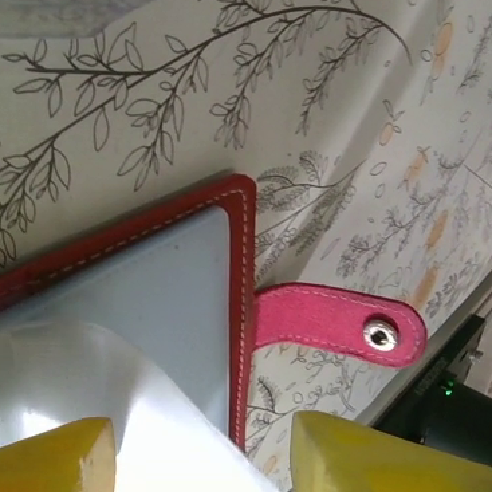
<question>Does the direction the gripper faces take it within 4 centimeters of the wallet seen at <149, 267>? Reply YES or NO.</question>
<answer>YES</answer>
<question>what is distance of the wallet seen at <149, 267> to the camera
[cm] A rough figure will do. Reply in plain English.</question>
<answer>Approximately 10 centimeters.</answer>
